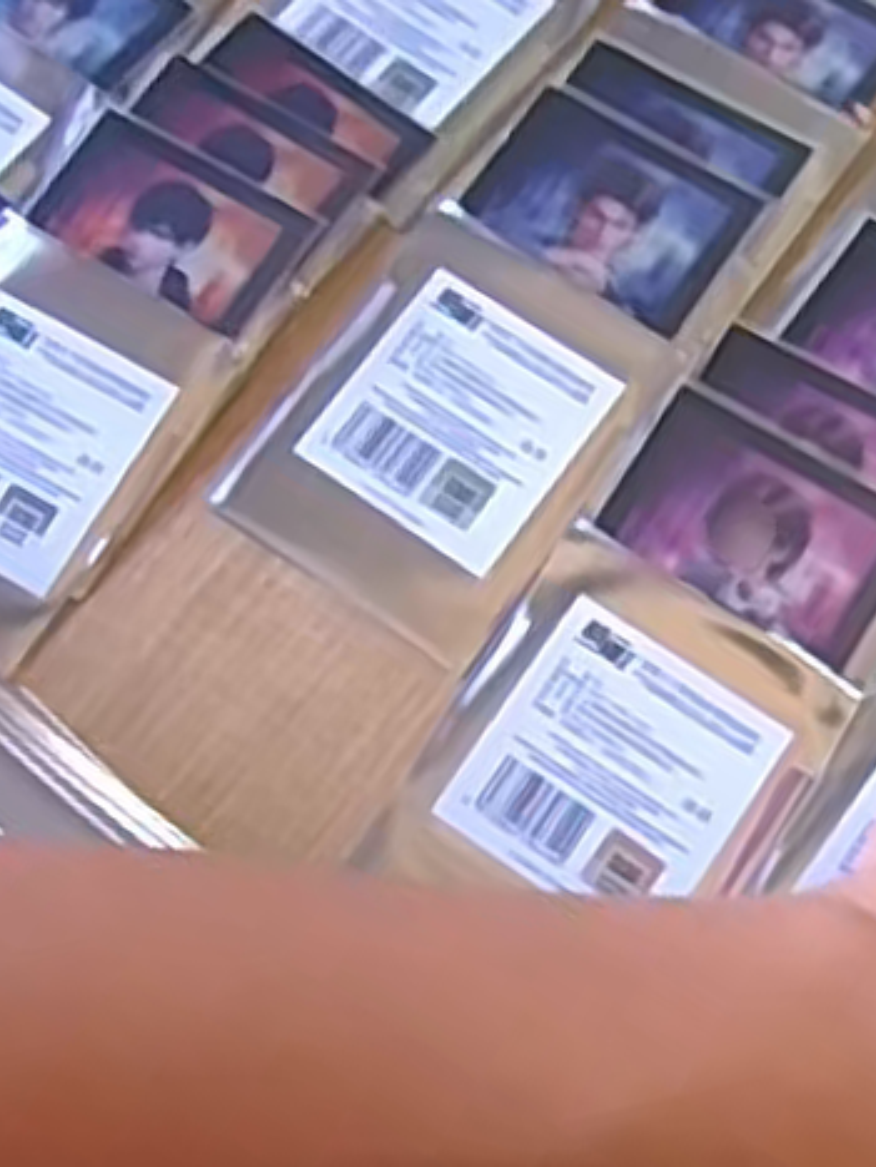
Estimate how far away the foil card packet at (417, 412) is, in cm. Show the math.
Edges: (555, 273), (334, 584)
True size ≈ 9.7 cm
Apparent size = sqrt((555 - 334)^2 + (584 - 273)^2) = 382 px
Focal length ≈ 1670 px
Distance from the camera = focal length * true size / apparent size = 1670 * 9.7 / 382 = 42.4 cm
